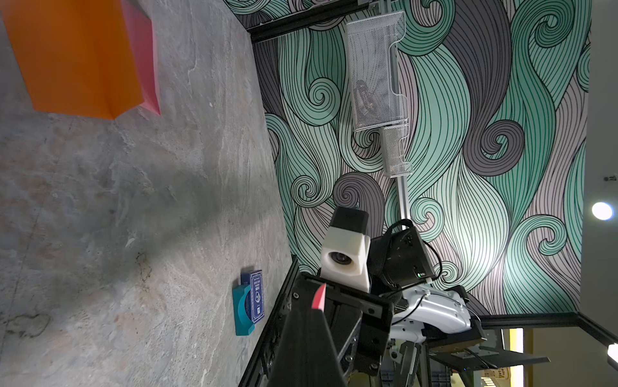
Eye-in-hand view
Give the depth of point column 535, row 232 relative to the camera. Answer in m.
0.71 m
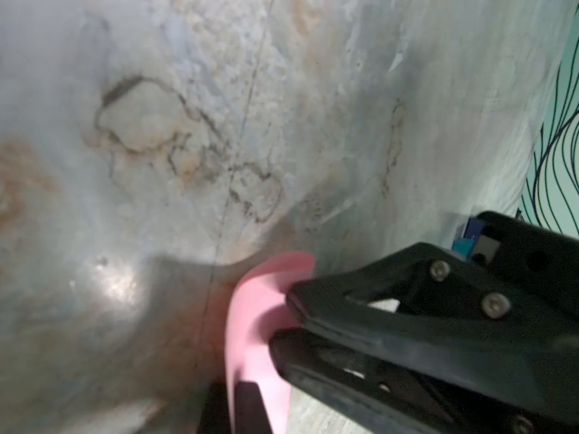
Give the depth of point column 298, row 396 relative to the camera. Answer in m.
0.14 m
